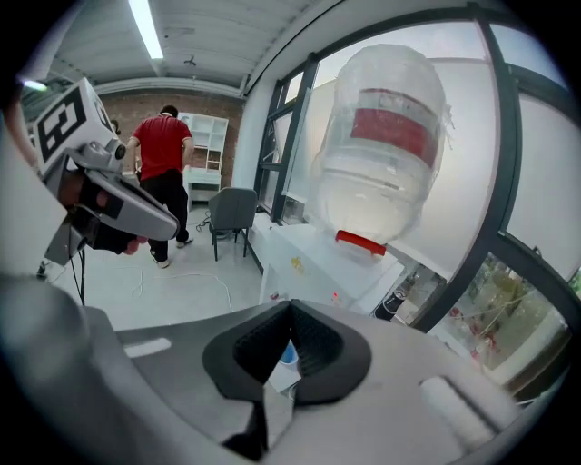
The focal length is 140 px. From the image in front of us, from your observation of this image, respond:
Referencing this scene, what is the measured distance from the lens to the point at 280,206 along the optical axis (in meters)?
1.578

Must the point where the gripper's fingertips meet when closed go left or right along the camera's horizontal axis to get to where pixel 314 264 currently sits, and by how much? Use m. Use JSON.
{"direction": "right", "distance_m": 0.048}

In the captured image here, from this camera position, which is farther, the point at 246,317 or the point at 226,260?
the point at 226,260

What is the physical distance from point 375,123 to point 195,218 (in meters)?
2.473

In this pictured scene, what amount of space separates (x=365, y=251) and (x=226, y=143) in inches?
119.10

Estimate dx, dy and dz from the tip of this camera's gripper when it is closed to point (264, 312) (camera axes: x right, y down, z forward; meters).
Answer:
(-0.011, 0.002, -0.022)

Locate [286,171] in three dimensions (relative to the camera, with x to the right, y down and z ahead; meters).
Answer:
(-0.052, -0.670, 1.418)

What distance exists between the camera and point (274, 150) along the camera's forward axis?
1802 millimetres

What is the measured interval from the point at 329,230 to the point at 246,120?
2590 millimetres

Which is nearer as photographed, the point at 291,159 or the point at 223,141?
the point at 291,159

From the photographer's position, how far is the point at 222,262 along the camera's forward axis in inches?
51.56

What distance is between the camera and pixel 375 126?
0.525 feet

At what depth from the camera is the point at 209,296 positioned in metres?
0.920

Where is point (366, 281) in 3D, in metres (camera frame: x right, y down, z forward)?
(0.129, 0.085, 0.212)

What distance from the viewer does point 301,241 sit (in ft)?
0.985

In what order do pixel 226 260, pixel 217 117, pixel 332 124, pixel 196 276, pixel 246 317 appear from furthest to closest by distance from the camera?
pixel 217 117 > pixel 226 260 > pixel 196 276 > pixel 332 124 > pixel 246 317

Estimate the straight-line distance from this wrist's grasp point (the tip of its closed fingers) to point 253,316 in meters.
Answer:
0.033

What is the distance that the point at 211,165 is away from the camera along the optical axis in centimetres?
226.0

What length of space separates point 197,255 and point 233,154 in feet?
7.090

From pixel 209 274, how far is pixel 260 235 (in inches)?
23.65

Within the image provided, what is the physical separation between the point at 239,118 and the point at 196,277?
2.888m

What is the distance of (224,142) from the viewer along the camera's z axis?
2.160 metres

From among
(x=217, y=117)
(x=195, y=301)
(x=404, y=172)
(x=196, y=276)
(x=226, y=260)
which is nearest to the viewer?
(x=404, y=172)

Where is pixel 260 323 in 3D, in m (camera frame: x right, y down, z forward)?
(-0.018, 0.053, 0.070)

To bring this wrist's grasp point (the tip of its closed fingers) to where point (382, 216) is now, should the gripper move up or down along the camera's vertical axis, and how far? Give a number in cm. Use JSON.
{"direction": "up", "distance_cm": 8.0}

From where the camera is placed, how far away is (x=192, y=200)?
232.3 cm

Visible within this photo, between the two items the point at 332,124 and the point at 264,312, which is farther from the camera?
the point at 332,124
